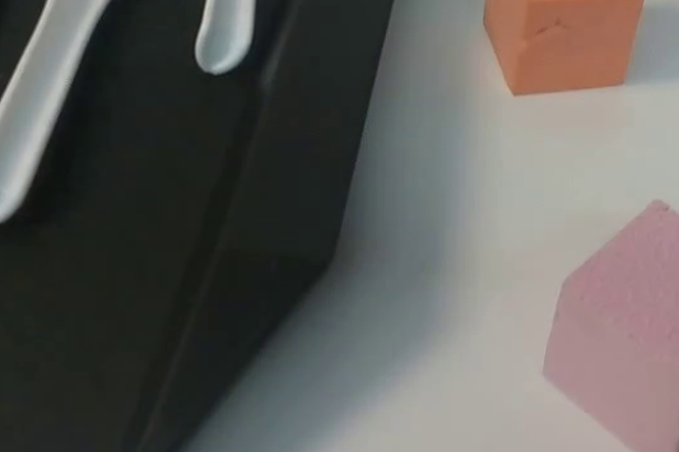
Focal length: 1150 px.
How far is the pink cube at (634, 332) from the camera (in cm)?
25.0
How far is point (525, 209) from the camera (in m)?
0.302
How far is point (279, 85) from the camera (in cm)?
30.6
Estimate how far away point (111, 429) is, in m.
0.250
